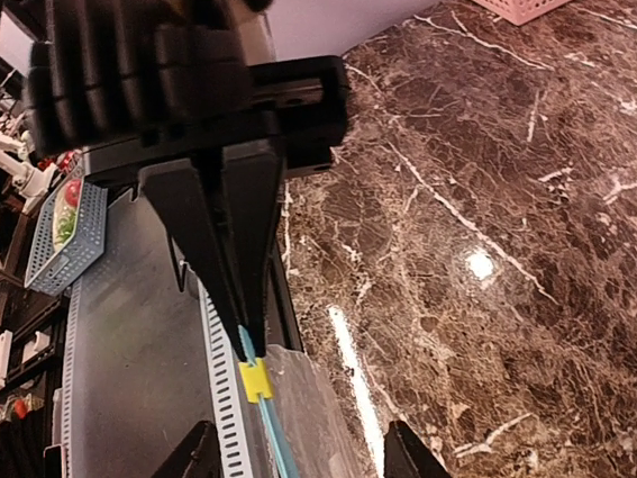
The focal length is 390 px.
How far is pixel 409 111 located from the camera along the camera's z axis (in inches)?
18.95

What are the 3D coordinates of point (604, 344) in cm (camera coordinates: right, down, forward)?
(24.0, 8.6, 25.3)

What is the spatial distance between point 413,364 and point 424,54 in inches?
17.53

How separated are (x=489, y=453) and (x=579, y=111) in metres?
0.370

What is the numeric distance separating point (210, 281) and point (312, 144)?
6.7 centimetres

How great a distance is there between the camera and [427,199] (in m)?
0.406

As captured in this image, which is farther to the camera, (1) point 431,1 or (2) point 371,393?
(1) point 431,1

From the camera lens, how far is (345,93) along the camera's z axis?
0.416 feet

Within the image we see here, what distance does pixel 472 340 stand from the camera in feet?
1.031

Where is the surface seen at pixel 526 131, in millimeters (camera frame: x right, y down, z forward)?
(237, -122, 384)

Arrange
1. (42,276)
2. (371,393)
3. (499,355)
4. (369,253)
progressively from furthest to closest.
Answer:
(42,276) > (369,253) > (371,393) > (499,355)

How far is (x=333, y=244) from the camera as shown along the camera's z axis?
438 millimetres

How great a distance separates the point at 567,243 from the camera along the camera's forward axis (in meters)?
0.308

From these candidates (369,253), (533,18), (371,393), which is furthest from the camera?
(533,18)

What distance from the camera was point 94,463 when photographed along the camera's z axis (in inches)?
17.36

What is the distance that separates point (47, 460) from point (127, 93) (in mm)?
754

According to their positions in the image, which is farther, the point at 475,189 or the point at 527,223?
the point at 475,189

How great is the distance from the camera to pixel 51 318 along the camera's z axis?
0.676 meters

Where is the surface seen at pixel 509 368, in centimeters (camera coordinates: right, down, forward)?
(16.2, 10.8, 28.6)

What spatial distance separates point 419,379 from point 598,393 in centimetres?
15.9

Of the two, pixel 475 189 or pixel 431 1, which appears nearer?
pixel 475 189

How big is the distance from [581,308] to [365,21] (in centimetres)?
60.8

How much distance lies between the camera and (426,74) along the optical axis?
502mm
